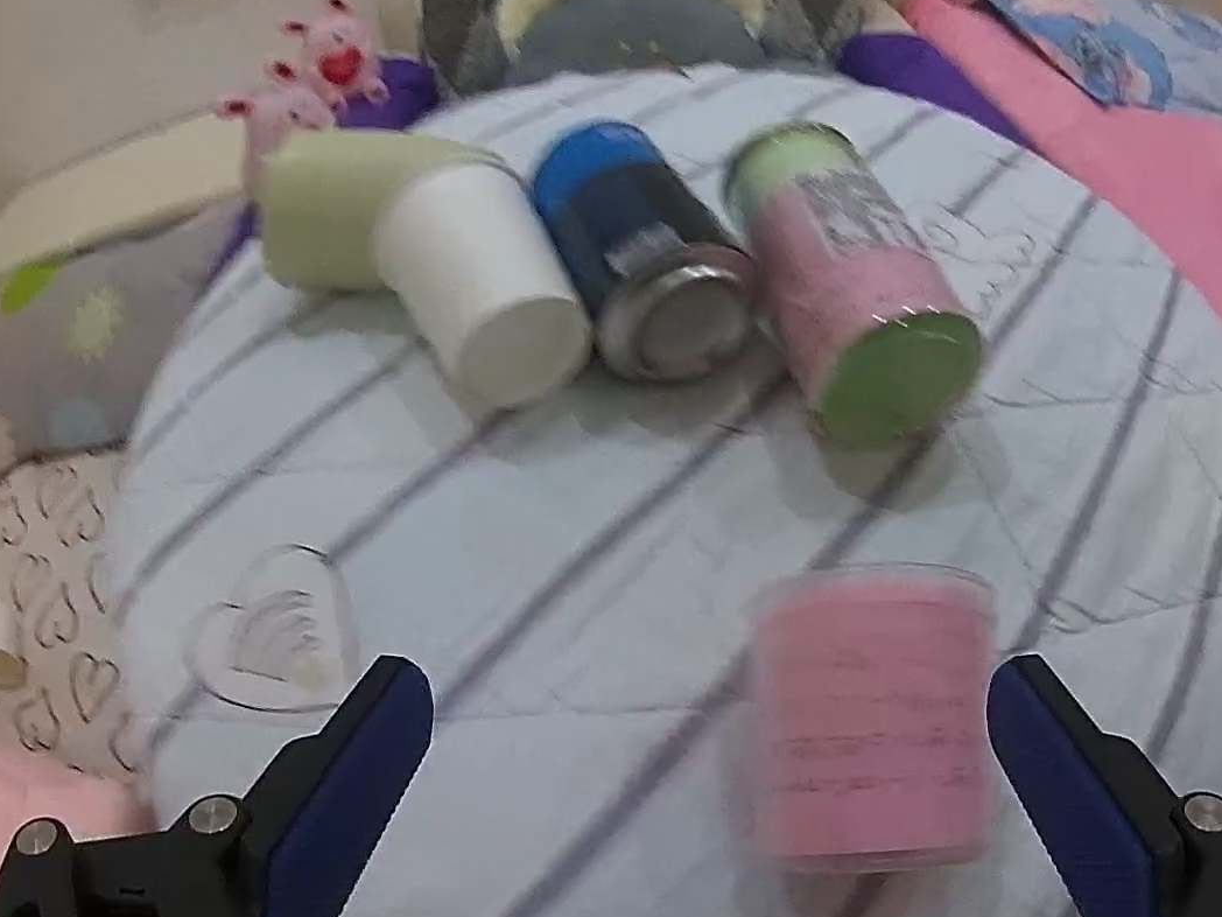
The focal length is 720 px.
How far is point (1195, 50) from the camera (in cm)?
91.4
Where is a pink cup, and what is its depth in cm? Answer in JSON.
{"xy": [872, 664], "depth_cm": 14.9}
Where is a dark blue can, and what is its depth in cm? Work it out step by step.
Location: (665, 285)
Edge pixels: (574, 281), (717, 217)
Span in the image = sqrt((717 - 574)^2 + (281 - 217)^2) = 157 px
Real span ≈ 5.6 cm
Distance from the camera = focal length * real span / span in the image = 720 * 5.6 / 157 = 25.7 cm
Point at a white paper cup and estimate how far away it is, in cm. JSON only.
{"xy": [458, 243], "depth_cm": 24.1}
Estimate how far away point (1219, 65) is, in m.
0.895
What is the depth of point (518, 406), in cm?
26.5
